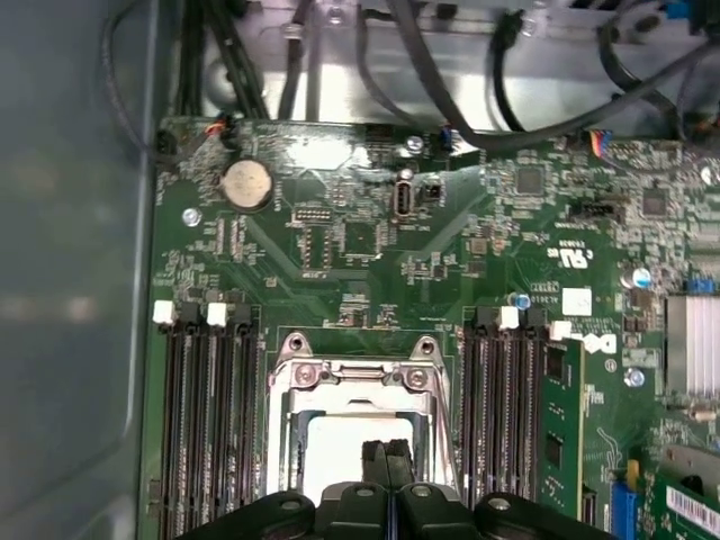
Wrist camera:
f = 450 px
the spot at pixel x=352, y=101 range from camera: 21.0 cm
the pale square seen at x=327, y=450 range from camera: 18.0 cm
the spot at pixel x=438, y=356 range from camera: 19.2 cm
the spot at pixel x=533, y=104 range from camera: 21.3 cm
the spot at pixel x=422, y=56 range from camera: 13.9 cm
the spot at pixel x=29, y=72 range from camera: 11.6 cm
